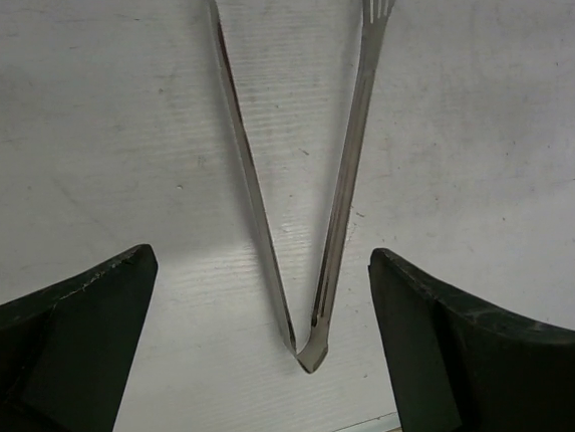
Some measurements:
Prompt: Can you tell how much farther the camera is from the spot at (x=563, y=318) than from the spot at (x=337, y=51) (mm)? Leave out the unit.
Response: 94

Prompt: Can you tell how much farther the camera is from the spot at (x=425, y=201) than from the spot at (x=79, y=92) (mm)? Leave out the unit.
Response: 77

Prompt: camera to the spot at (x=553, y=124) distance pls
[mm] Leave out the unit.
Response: 311

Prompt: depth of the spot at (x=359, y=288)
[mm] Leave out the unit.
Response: 278

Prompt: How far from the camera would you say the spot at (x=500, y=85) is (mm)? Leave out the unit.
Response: 291

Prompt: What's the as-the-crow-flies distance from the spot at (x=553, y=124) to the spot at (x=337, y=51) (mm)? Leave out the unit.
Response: 190

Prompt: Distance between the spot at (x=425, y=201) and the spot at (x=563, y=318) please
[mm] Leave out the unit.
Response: 180

